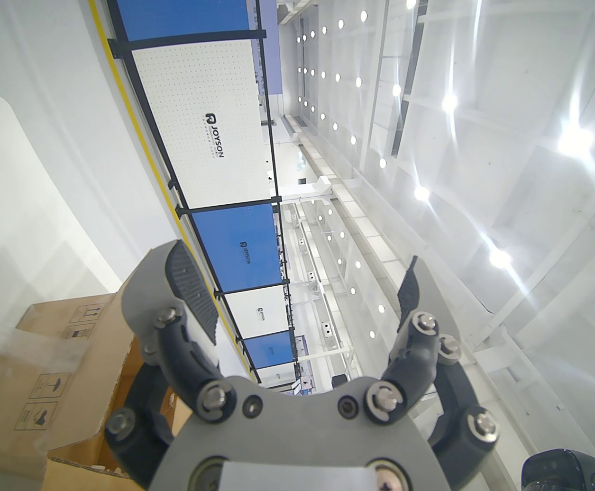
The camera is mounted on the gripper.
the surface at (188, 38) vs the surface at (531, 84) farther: surface at (531, 84)
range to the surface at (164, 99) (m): 1.96
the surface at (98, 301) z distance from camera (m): 0.36
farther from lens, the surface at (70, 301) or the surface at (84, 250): surface at (84, 250)
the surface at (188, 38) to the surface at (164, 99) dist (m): 0.53
